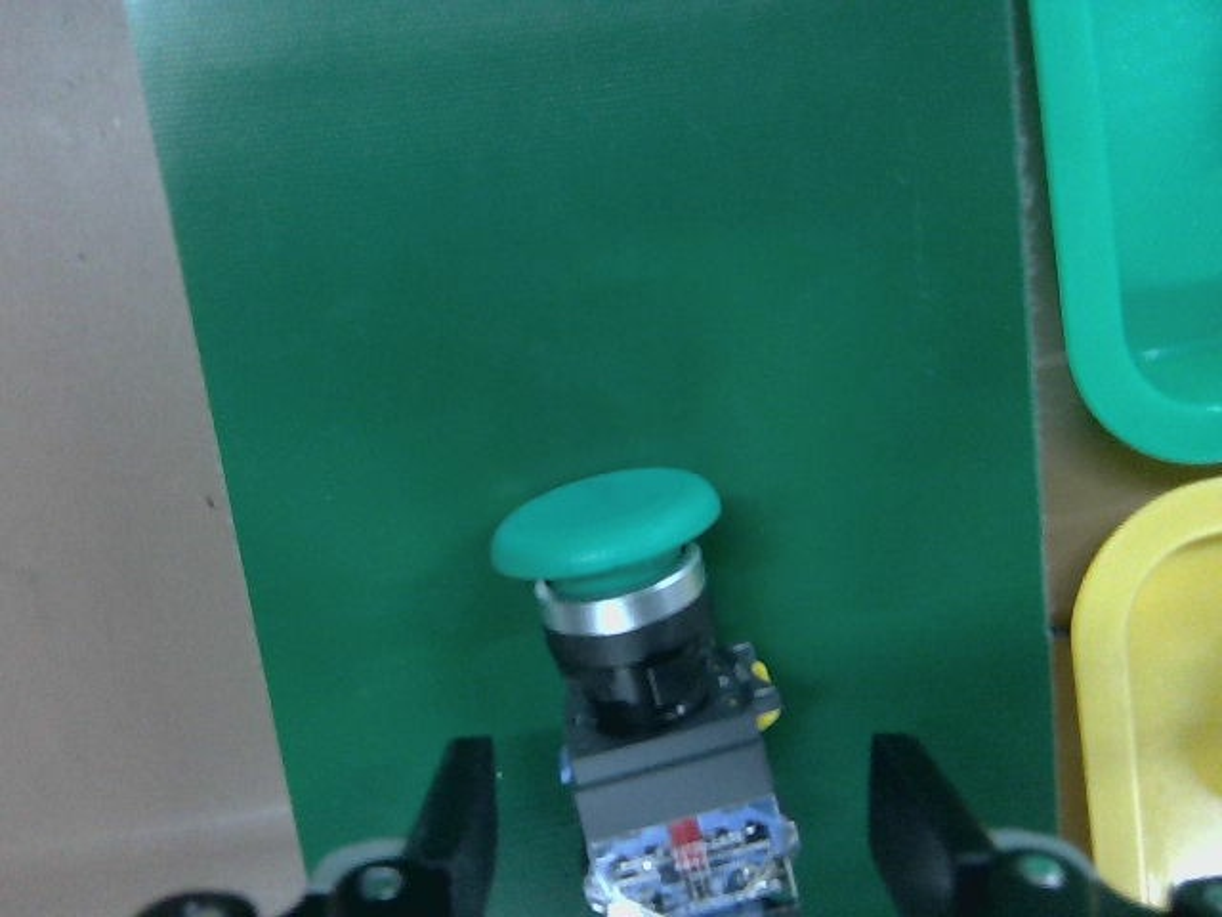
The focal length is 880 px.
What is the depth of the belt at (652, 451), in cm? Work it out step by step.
Real size ≈ 14.7 cm
Edge pixels: (226, 472), (1035, 433)
Apparent size = √((1035 - 226)² + (472 - 433)²) = 810 px
Depth = focal length × real size / apparent size = 880 × 14.7 / 810 = 16.0 cm
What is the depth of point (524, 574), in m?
0.143
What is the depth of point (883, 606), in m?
0.168
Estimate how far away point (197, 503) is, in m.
0.226
